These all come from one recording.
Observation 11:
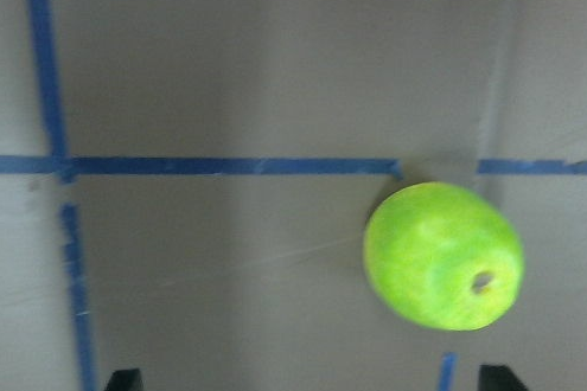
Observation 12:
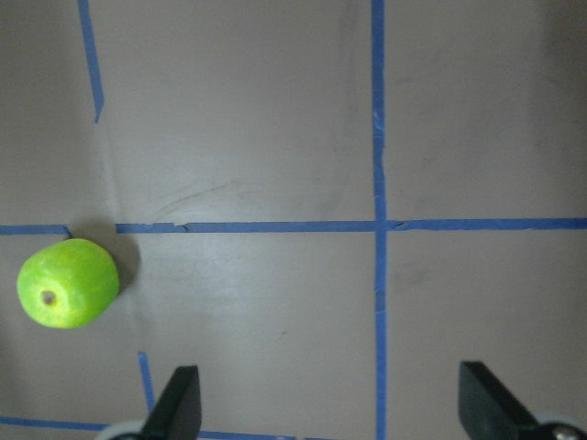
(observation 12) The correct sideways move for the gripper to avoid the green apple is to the right.
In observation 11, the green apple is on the right.
